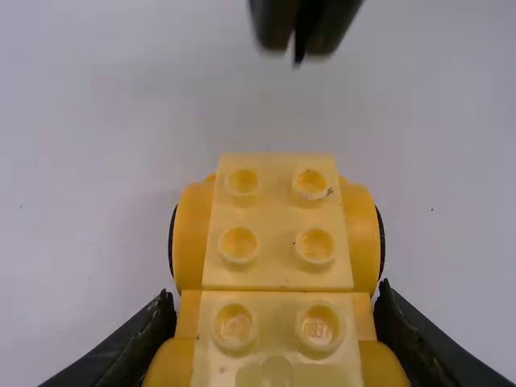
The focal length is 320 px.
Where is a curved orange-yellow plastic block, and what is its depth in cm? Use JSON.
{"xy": [360, 218], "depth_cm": 8.4}
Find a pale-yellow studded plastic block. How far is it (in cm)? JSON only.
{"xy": [276, 234], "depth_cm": 7.3}
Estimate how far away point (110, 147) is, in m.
0.14
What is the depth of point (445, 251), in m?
0.11
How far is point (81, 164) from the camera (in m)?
0.14
